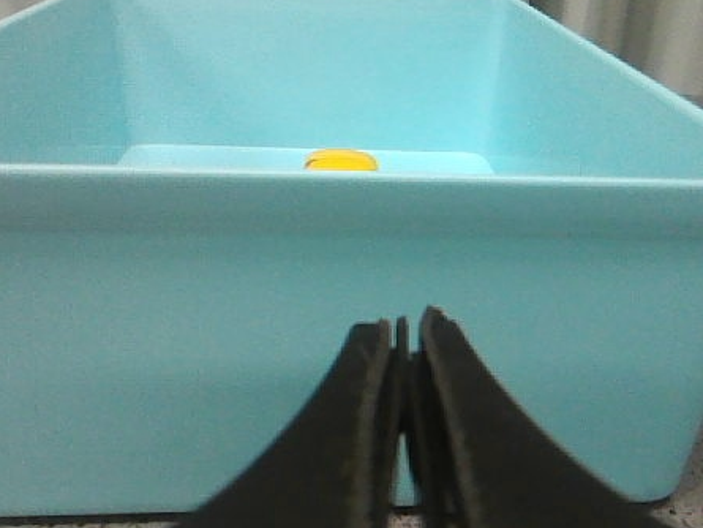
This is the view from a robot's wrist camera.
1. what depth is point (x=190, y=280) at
17.7cm.
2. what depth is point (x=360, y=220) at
17.0cm.
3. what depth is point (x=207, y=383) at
19.2cm.
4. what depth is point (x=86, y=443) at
20.0cm.
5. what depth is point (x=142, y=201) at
16.6cm.
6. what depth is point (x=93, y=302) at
17.9cm.
